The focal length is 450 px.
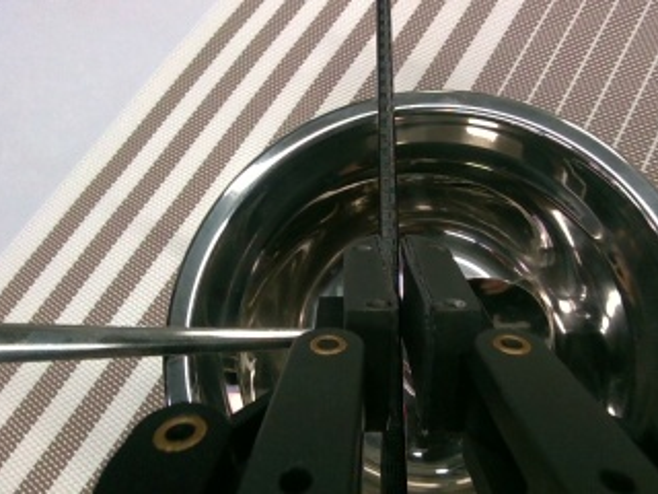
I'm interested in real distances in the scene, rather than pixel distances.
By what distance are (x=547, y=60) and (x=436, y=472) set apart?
6.78 inches

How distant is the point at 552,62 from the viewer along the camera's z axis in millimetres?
188

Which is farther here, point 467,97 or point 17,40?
point 17,40

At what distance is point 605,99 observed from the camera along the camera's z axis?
0.177 metres

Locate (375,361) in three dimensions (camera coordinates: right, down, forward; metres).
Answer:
(0.008, 0.020, 0.077)

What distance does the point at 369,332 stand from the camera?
0.251 feet

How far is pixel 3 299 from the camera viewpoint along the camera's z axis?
204mm

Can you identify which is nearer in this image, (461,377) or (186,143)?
(461,377)

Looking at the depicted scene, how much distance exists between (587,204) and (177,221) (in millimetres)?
159

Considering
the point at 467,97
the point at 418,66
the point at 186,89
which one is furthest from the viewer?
the point at 186,89

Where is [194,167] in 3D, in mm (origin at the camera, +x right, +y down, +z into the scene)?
(-61, -36, 208)

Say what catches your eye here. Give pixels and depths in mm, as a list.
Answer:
- thin silver rod [107, 342]: 114 mm
- steel bowl [640, 206]: 108 mm

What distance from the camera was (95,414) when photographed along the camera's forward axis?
17.4 cm

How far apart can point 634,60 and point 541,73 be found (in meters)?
0.038

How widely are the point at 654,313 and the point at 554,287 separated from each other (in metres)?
0.030

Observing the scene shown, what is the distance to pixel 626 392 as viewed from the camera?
0.113m

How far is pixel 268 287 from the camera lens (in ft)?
0.482

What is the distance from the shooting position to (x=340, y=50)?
0.216 metres
